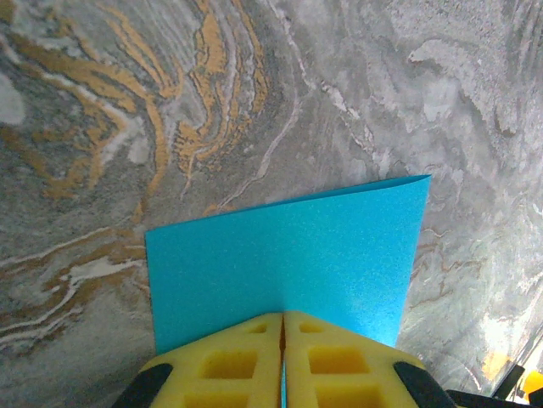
Input: Figure out whether the spot at pixel 382,111 or the spot at pixel 75,388 is nearer the camera.
Output: the spot at pixel 75,388
Input: Can you tell how much farther the camera is from the spot at pixel 406,128 than from the spot at pixel 306,187?
Output: 2.3 centimeters
Input: Which of the spot at pixel 414,87 and the spot at pixel 132,229 is at the greater distance from the camera?
Output: the spot at pixel 414,87
Input: Under 3.5 centimeters from the camera, the spot at pixel 206,133?
Output: nope
Input: Length of the straight line joining the spot at pixel 382,111 and the spot at pixel 206,133?
Output: 5.8 centimeters
